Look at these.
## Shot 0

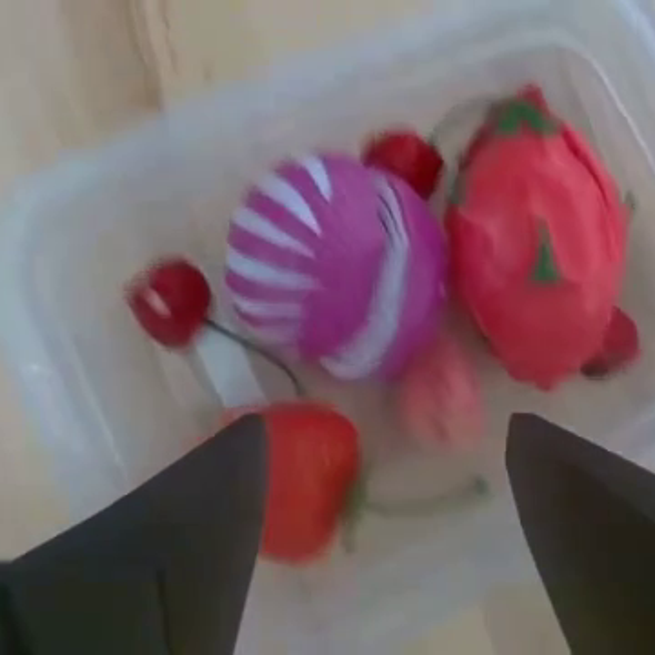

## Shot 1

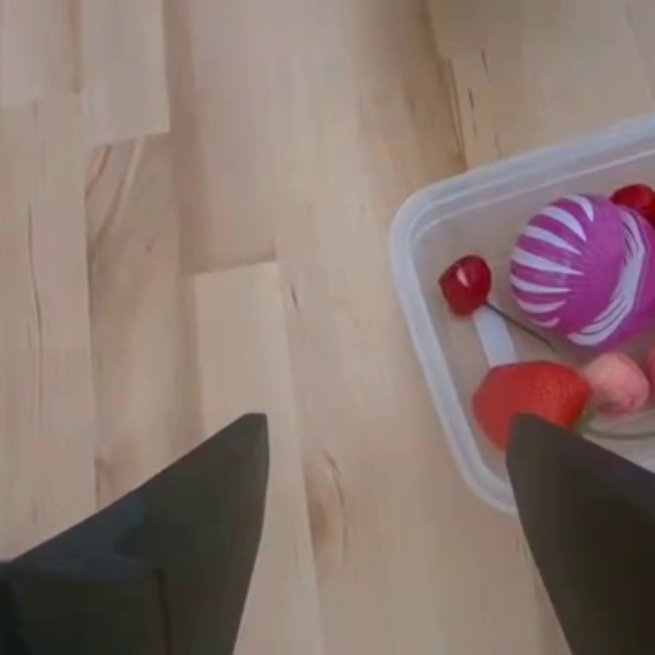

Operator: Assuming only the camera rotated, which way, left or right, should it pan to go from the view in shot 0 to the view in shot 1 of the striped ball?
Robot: left
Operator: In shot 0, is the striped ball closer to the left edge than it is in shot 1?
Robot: yes
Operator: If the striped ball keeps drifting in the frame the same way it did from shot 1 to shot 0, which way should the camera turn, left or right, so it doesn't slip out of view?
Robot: left
